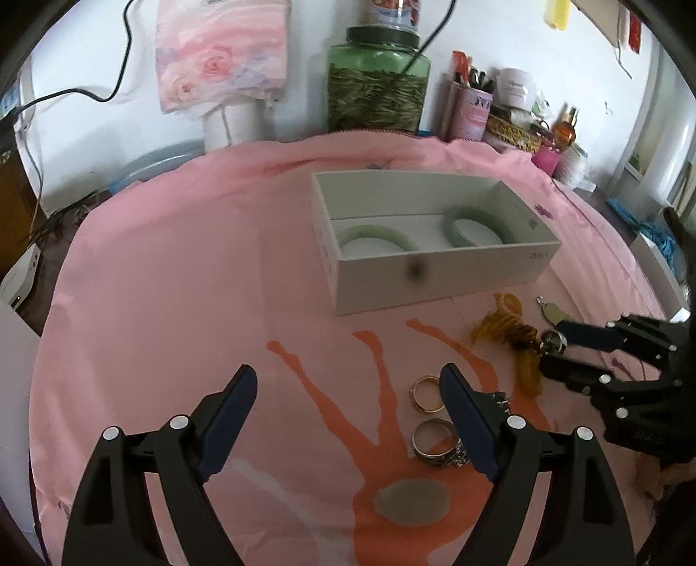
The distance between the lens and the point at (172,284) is 16.6 centimetres.
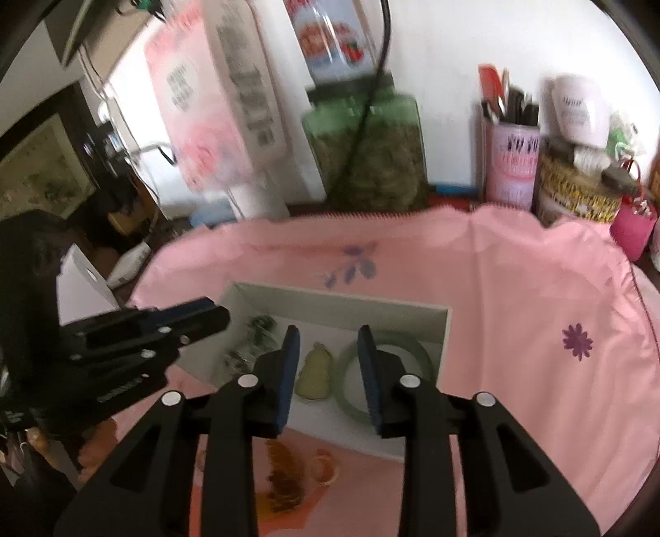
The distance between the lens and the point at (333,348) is 19.7 centimetres.
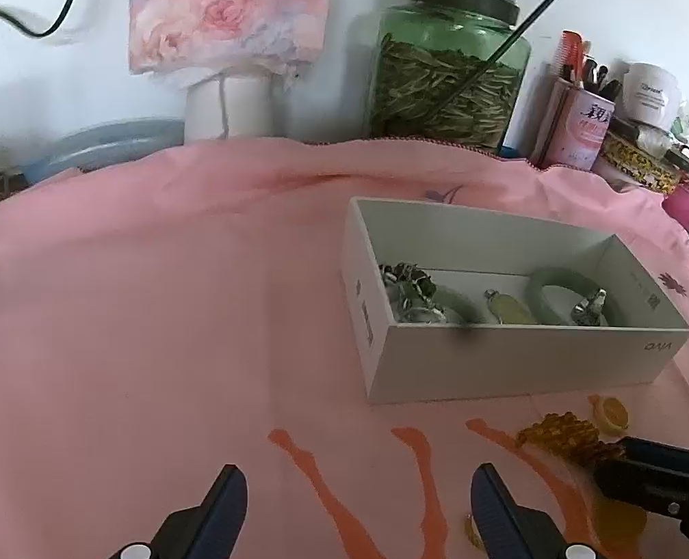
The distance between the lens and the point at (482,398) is 18.3 centimetres.
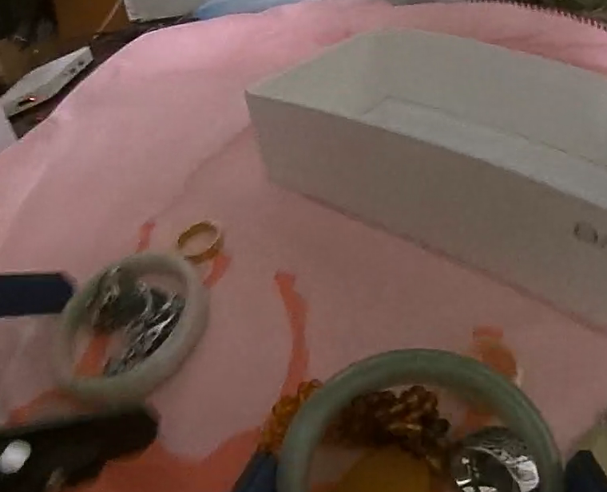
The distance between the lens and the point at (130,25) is 62.5 centimetres.
